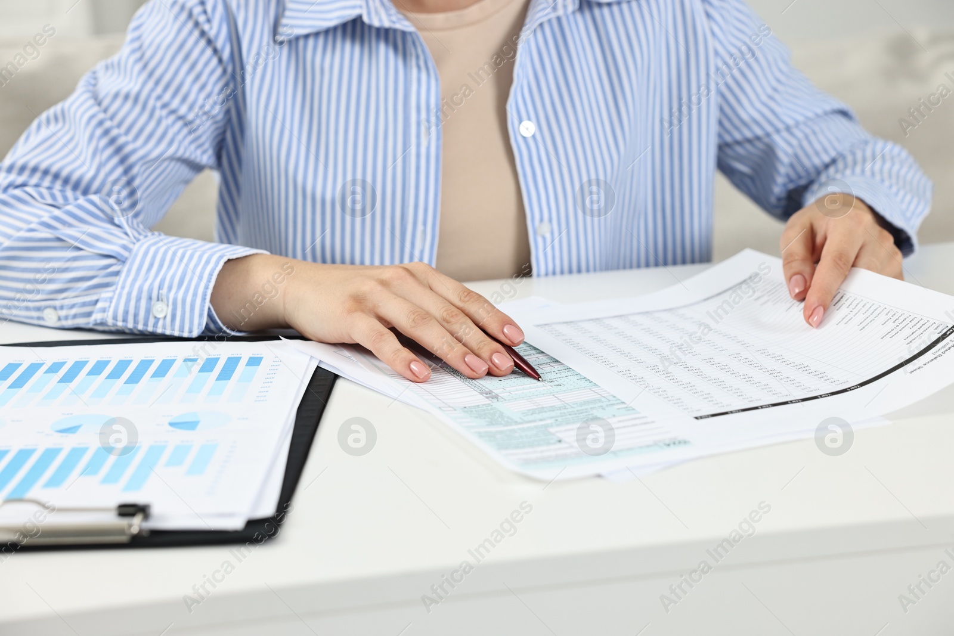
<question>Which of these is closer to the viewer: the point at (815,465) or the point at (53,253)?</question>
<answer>The point at (815,465) is closer.</answer>
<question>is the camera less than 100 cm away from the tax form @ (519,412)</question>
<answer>Yes</answer>
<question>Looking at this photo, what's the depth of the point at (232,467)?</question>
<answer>I'd say 52.6 cm.</answer>
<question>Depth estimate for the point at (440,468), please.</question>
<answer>I'd estimate 54.6 cm.</answer>
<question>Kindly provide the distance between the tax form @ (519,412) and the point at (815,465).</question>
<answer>roughly 15.9 cm</answer>
